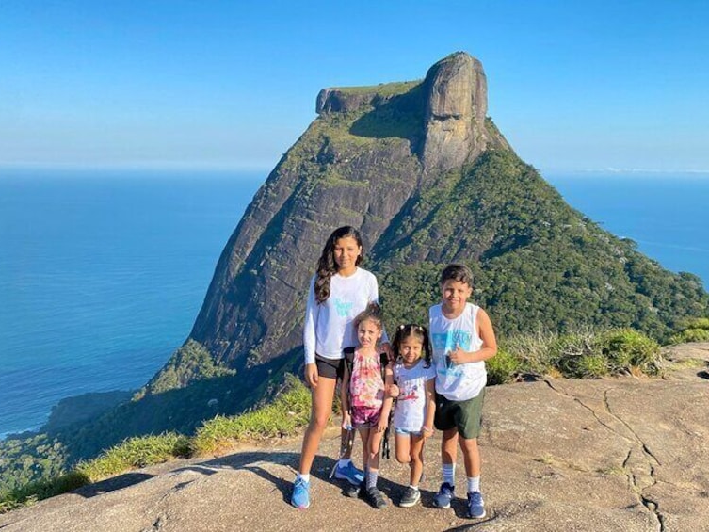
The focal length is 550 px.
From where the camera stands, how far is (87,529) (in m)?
3.34

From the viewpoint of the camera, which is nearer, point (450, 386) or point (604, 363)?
point (450, 386)

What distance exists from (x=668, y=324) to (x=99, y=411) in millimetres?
53395

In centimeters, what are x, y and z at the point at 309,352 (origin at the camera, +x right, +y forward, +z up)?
(-30, 372, -58)

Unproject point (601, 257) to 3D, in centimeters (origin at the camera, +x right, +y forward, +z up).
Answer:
(2100, 4626, 73)

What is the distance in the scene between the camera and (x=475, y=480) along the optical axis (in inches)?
139

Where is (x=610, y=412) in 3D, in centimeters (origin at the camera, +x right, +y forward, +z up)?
(247, 525, -142)

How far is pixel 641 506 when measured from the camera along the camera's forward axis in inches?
140

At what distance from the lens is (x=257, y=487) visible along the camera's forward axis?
146 inches

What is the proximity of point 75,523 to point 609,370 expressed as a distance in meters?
5.54

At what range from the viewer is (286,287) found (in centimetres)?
7649

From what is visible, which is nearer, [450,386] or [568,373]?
[450,386]

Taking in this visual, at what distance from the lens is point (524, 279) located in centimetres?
4329

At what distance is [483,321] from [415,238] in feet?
206

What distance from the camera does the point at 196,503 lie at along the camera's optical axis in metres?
3.51

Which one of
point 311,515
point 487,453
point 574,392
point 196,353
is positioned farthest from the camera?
point 196,353

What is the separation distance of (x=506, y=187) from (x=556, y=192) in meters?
5.70

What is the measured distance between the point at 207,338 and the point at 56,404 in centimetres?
2056

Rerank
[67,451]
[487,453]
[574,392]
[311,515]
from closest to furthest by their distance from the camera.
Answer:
[311,515] → [487,453] → [574,392] → [67,451]

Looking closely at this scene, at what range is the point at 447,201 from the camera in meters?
69.8

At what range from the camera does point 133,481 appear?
5004 mm

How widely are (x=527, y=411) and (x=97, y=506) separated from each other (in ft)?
12.1

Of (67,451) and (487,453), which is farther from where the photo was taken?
(67,451)
